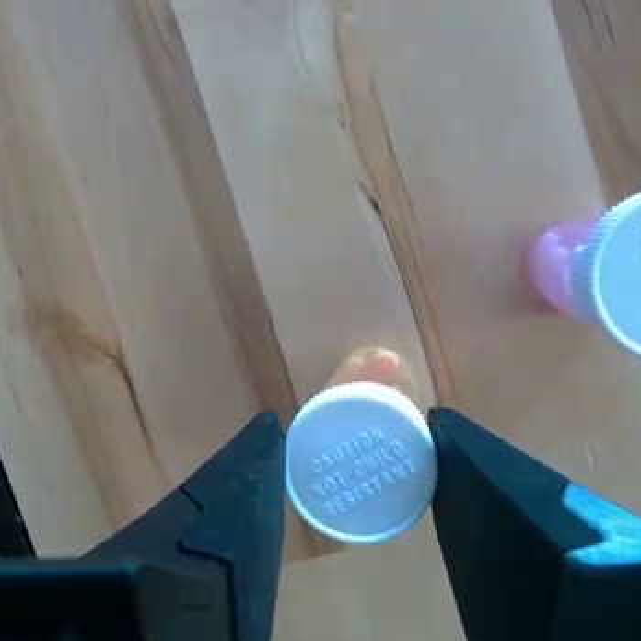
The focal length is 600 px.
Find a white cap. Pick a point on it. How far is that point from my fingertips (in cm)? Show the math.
Where the fingertips would meet: at (362, 434), depth: about 10.9 cm
White cap: at (360, 452), depth: about 9.9 cm
Ahead = object depth - fingertip depth = 9.9 - 10.9 = -1.0 cm
Right of the fingertips: about -0.1 cm
Down from the fingertips: about 0.1 cm
Distance = sqrt(ahead^2 + right^2 + down^2) = sqrt((-1.0)^2 + (-0.1)^2 + 0.1^2) = 1.0 cm
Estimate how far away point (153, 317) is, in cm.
16.8
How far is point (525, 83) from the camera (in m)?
0.144
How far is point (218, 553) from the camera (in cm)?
5.9
